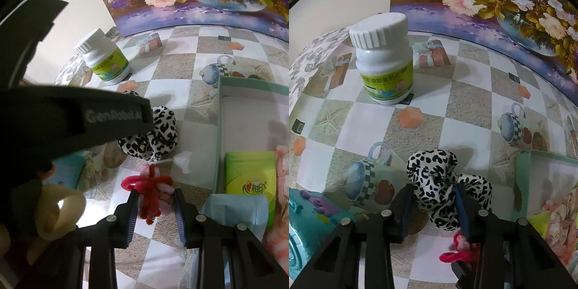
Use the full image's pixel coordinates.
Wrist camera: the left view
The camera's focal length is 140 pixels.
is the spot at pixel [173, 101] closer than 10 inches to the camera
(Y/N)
Y
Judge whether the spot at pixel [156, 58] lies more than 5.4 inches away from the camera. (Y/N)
Y
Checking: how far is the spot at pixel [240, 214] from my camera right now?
2.4 inches
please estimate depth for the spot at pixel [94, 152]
7.6 inches
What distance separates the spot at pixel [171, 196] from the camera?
4.3 inches
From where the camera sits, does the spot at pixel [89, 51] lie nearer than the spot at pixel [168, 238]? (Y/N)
N
